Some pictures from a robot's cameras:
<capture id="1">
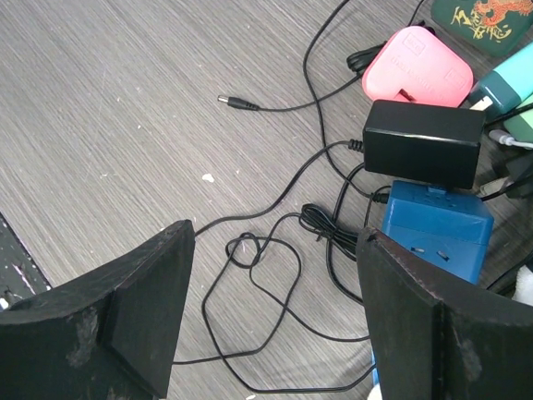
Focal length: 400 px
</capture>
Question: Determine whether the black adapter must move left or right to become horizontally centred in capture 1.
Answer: left

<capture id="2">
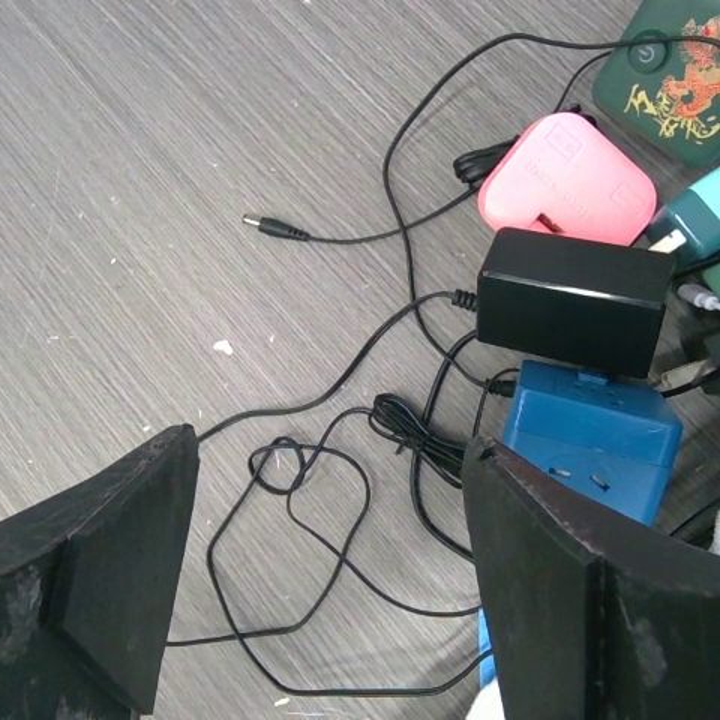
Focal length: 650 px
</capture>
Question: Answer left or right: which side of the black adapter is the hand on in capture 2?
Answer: left

